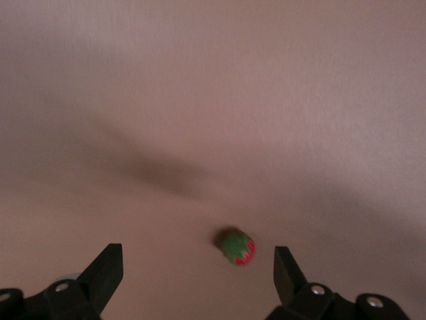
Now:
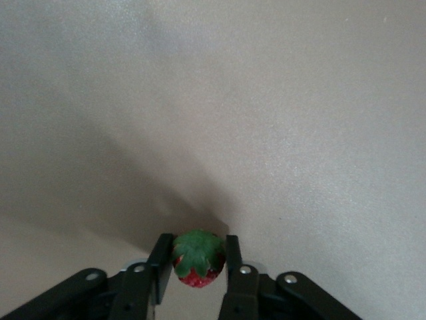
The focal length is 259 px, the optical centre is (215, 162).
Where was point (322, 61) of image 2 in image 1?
[273, 109]
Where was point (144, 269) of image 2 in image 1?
on the gripper
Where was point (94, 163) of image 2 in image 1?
[165, 214]
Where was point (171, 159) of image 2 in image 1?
[206, 196]
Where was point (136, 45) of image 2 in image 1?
[164, 144]
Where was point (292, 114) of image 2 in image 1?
[267, 145]
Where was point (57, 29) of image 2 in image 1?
[120, 152]
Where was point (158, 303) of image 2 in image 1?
on the gripper
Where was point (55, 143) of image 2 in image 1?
[141, 211]
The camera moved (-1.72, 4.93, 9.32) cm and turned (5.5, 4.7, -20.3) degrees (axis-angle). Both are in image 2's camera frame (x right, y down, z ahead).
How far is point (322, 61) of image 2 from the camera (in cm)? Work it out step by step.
Match in image 1: (273, 109)
Lens distortion: small
Corrected for the turn = (273, 109) rotated by (-5.5, -4.7, 20.3) degrees = (261, 154)
Shift in y = 154 − 61 = 93 px
Pixels from centre = 154 − 162 = -8 px
Depth = (focal length × move down − pixels from centre × move ahead) / shift = (259 × 4.93 − (-8) × 9.32) / 93 = (1276.87 − (-74.56)) / 93 = 1351.43 / 93 = 14.5 cm
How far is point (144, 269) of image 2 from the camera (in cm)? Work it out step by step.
Match in image 1: it moves with the camera, so can't triangulate
Depth ≈ 11.9 cm
